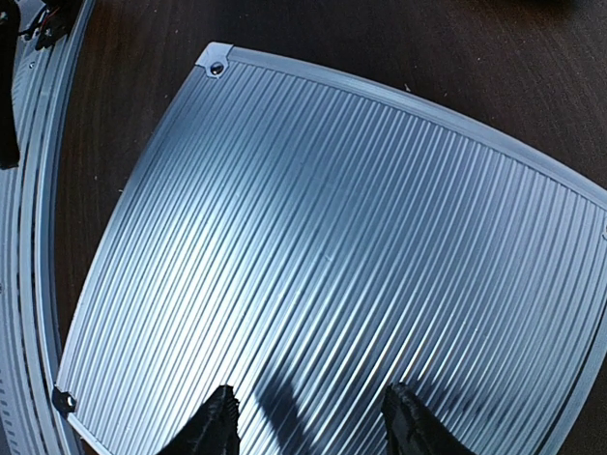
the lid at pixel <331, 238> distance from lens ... 107 mm.
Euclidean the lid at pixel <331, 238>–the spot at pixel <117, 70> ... 257 mm.
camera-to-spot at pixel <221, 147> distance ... 121 mm.
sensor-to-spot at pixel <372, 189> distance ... 107 mm.
